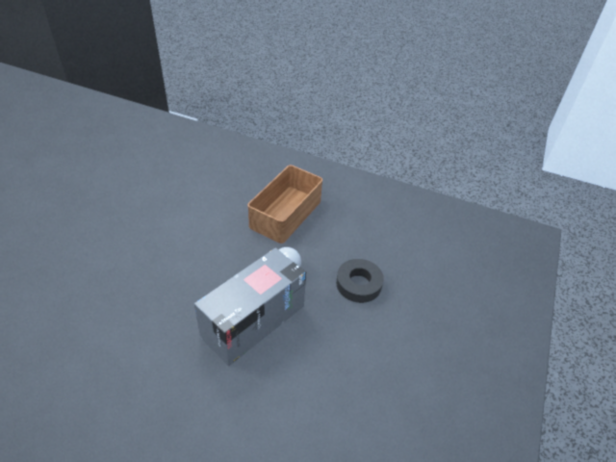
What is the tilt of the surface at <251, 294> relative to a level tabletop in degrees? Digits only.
0

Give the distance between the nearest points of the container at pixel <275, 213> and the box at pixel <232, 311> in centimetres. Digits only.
7.9

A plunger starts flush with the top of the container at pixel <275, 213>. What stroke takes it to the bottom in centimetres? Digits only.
4.7

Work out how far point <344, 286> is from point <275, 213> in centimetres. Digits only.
19.5

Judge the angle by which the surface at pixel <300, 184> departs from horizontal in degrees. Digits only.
90

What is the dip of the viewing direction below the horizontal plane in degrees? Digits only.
46

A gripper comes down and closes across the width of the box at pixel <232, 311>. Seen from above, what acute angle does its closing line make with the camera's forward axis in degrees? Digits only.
45

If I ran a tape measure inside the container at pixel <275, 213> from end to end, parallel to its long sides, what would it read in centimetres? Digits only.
12.1

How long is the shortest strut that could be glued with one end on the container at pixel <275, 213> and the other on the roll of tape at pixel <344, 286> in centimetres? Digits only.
10.4

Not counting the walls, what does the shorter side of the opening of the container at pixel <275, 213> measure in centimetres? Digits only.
6.4

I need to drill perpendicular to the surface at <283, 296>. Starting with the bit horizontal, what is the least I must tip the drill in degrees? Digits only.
0

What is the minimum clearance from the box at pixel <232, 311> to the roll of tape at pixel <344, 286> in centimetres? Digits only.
5.8

